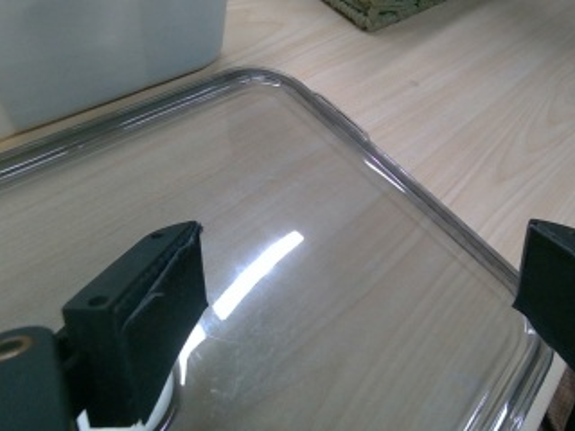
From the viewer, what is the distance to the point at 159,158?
17.6 centimetres

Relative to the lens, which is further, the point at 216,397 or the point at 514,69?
the point at 514,69

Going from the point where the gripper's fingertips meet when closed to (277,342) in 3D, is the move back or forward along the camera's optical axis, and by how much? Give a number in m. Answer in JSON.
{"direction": "forward", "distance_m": 0.028}

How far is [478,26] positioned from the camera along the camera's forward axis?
0.986ft

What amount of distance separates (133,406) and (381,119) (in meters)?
0.191

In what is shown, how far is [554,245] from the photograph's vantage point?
77mm

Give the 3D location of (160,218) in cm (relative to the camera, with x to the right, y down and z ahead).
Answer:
(-5.0, 0.1, 16.0)

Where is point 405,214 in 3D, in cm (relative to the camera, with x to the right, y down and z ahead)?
(5.6, 0.0, 18.1)

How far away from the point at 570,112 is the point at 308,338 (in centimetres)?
25.5

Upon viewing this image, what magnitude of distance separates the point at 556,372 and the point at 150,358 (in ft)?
0.507

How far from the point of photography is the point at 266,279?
0.153 m

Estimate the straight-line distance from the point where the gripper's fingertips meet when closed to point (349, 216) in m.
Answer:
0.064

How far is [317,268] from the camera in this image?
0.158m

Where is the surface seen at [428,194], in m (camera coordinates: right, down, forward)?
(0.070, -0.010, 0.188)

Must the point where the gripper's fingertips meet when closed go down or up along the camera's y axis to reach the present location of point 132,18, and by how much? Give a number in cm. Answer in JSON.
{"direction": "up", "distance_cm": 8.6}

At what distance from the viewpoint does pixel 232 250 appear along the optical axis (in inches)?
6.19

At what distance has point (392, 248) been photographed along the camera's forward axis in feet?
0.555

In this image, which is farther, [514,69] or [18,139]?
[514,69]

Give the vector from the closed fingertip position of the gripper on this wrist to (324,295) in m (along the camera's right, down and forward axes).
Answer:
(-0.006, 0.024, 0.040)

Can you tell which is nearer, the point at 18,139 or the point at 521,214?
the point at 18,139

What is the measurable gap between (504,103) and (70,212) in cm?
25.6

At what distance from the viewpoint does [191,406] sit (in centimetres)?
12.5

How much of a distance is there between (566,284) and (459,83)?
215 mm

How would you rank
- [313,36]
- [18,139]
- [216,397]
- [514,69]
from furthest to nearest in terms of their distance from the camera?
[514,69], [313,36], [18,139], [216,397]

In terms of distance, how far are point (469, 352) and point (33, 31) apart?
196 mm

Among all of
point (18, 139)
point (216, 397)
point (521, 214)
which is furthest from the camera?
point (521, 214)

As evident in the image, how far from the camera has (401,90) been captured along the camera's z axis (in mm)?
236
